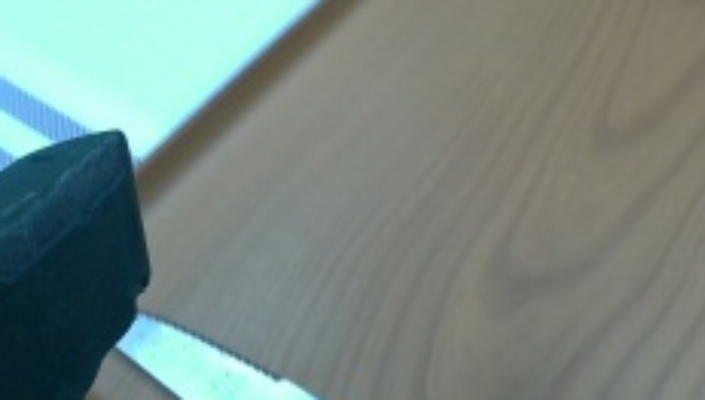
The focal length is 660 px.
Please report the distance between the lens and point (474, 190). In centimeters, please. Approximately 22.3 centimeters.
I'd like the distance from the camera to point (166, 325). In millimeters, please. I'd say 199 millimeters.
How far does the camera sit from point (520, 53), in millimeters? 260 millimeters or so.
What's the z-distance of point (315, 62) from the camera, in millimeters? The camera is 260 millimeters from point (315, 62).
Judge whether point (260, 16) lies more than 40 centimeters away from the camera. nope
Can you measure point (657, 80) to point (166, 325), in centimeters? My estimate is 19.9 centimeters.
